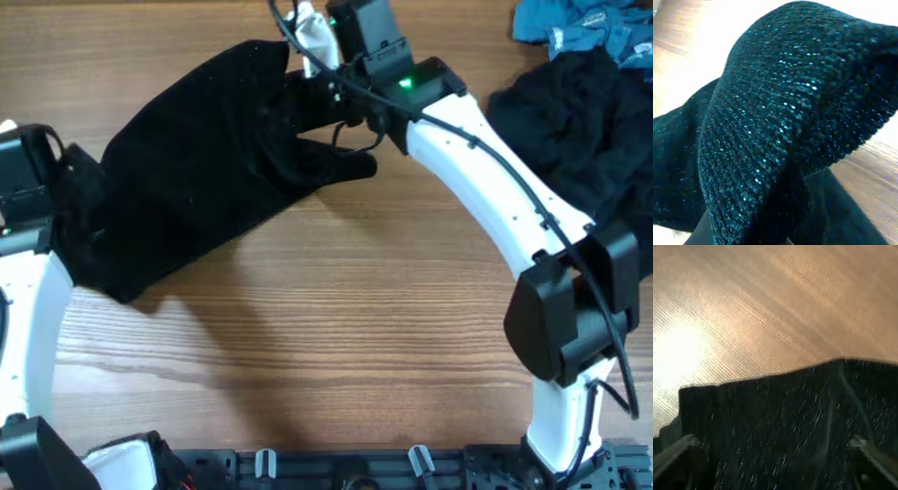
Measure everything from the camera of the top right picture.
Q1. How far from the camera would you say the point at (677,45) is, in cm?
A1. The depth of the point at (677,45) is 51.4 centimeters.

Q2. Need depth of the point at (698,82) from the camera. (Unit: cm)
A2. The camera is separated from the point at (698,82) by 44.0 centimeters.

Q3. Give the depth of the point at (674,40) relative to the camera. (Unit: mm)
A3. The depth of the point at (674,40) is 526 millimeters.

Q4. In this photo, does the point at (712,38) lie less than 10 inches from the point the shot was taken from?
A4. No

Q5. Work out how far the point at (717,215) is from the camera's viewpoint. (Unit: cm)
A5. In camera coordinates, the point at (717,215) has a depth of 6.2 centimeters.

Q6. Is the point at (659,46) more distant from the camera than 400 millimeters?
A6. Yes

